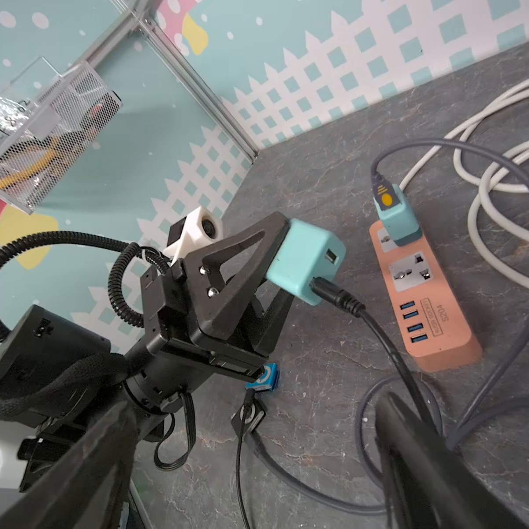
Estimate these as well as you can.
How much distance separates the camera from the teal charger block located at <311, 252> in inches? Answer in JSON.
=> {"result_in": 6.7}
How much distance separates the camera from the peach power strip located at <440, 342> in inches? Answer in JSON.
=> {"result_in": 9.2}
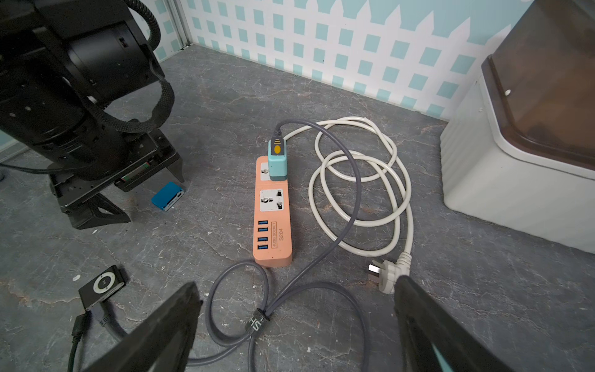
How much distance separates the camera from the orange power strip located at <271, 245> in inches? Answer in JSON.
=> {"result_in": 10.3}
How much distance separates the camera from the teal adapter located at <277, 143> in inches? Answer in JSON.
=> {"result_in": 10.5}
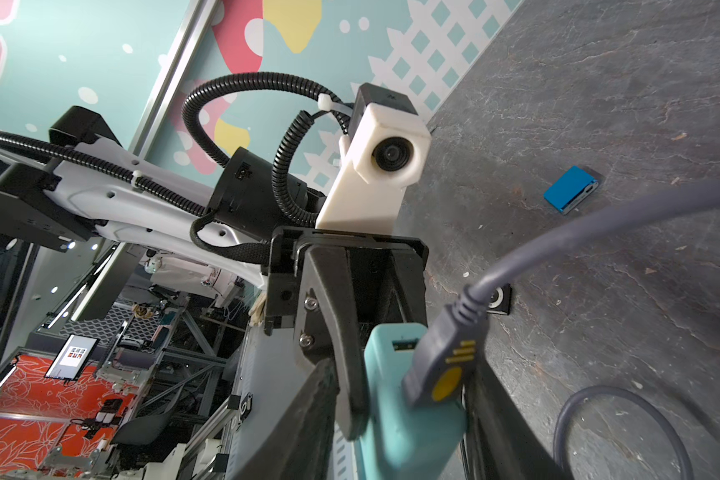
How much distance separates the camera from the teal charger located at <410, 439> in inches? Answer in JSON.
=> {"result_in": 3.3}
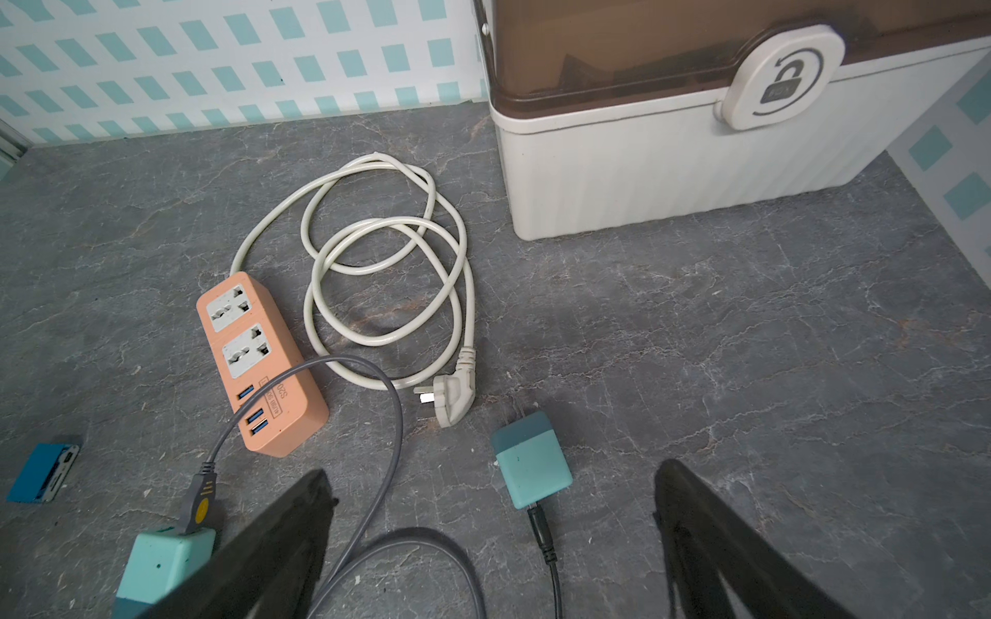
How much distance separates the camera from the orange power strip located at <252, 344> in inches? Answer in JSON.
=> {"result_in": 11.3}
